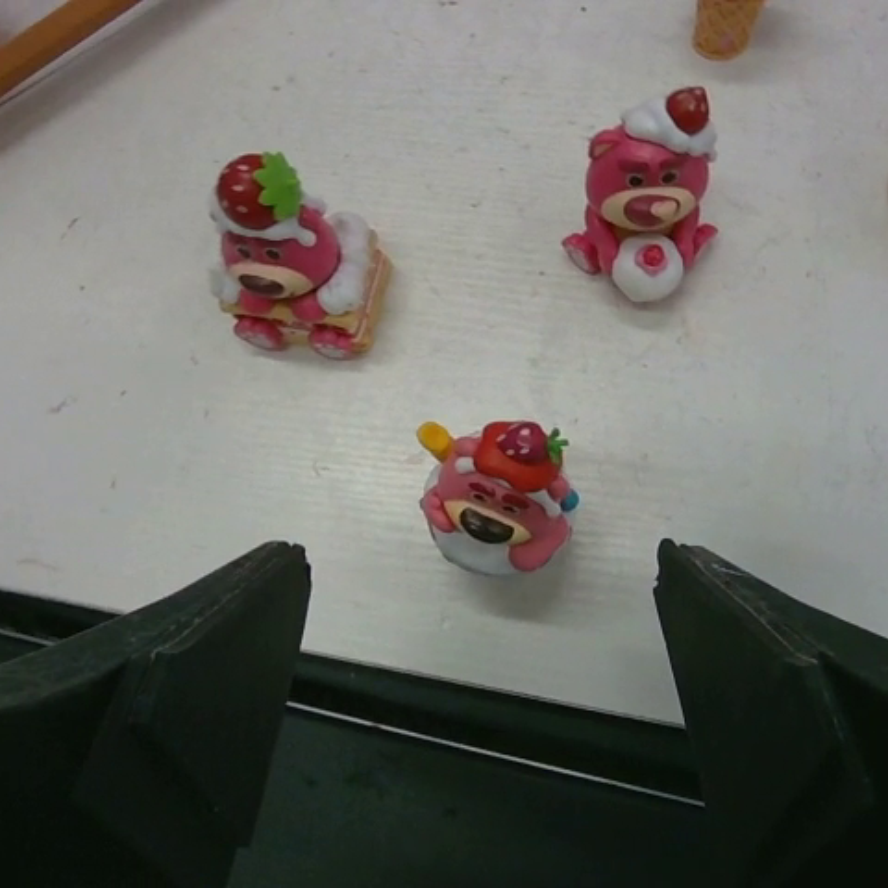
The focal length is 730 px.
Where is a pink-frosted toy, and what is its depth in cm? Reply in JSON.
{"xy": [642, 239], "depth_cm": 23.0}
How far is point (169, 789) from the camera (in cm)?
8.8
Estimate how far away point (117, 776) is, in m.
0.076
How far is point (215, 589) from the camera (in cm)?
11.4
